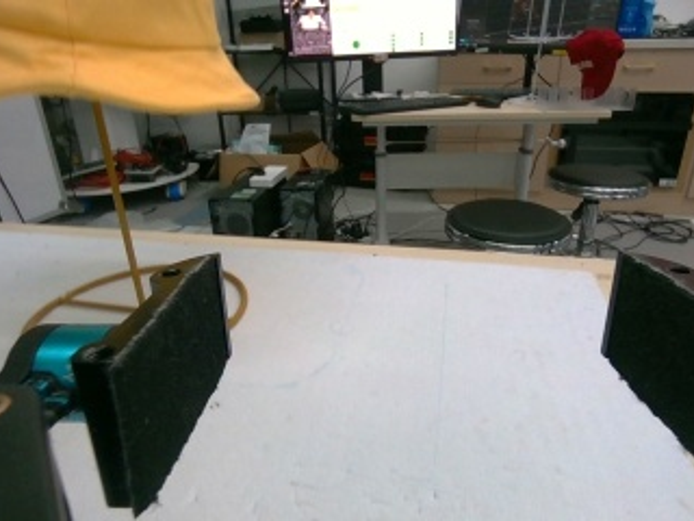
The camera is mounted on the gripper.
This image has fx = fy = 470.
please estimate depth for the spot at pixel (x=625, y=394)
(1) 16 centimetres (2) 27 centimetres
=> (2) 27 centimetres
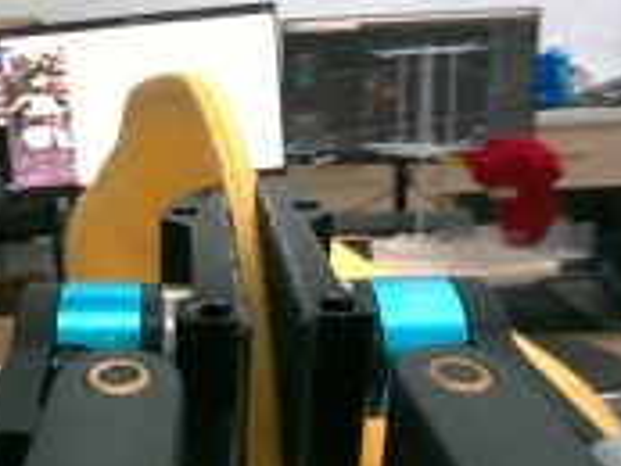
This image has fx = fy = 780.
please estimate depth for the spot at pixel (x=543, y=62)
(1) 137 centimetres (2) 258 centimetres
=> (2) 258 centimetres
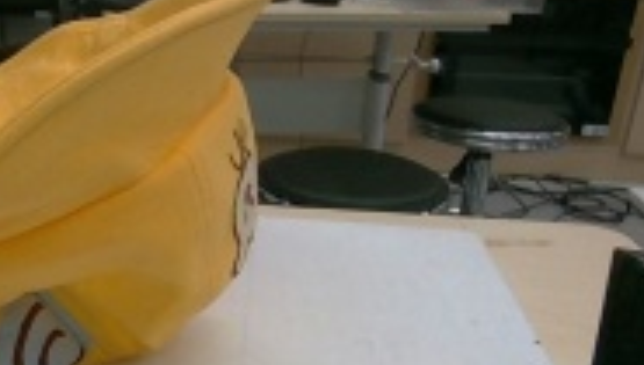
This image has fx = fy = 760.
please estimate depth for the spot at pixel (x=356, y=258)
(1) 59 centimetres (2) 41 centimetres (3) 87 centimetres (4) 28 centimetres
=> (2) 41 centimetres
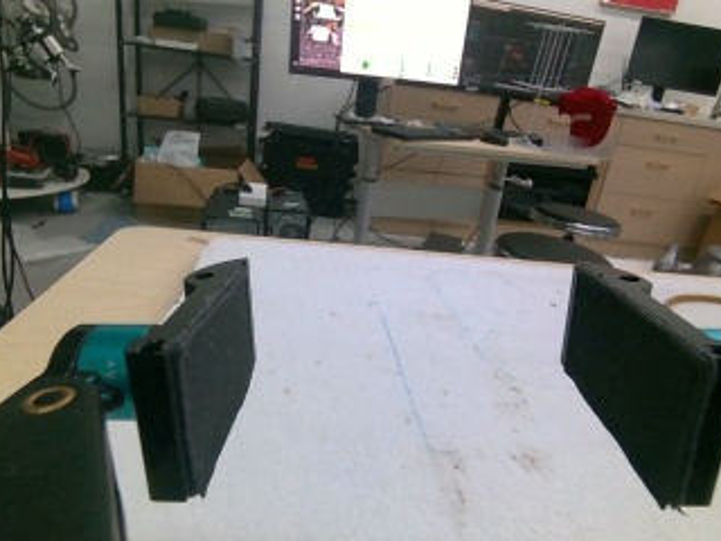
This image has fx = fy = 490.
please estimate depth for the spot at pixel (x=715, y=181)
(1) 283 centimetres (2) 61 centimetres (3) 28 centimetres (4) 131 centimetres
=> (1) 283 centimetres
